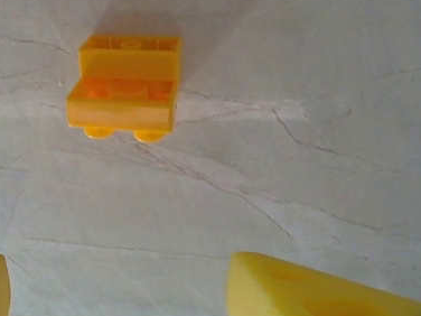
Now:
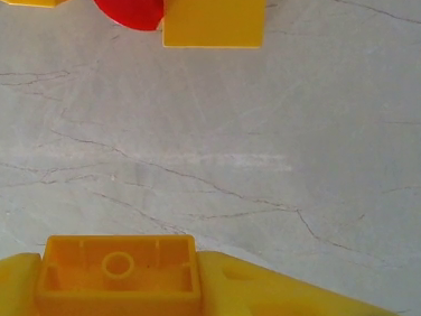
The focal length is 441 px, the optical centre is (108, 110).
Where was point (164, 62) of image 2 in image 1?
out of view
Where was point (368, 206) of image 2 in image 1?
[357, 98]
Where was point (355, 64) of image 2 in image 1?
out of view
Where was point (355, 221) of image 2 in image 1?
[341, 118]
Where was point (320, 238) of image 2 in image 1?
[301, 141]
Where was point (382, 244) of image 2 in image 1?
[374, 145]
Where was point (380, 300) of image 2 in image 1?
[373, 212]
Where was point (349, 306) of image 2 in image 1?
on the gripper
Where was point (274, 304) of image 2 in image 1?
on the gripper
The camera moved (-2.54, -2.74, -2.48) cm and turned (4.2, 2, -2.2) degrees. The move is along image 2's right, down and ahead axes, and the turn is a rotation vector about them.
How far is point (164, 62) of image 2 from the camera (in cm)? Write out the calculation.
In image 1: out of view, so can't triangulate
Depth by eye ~ 16.5 cm
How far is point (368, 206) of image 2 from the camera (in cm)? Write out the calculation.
In image 1: (357, 98)
Lens distortion: small
With the camera's turn undone = (357, 98) rotated by (-4.2, -2, 2.2) degrees = (337, 139)
Shift in y = 139 - 206 = -67 px
Pixels from centre = 139 - 110 = 29 px
Depth = (focal length * move down - pixels from centre * move ahead) / shift = (441 * (-2.74) - 29 * (-2.48)) / (-67) = (-1208.34 - (-71.92)) / (-67) = -1136.42 / (-67) = 17.0 cm
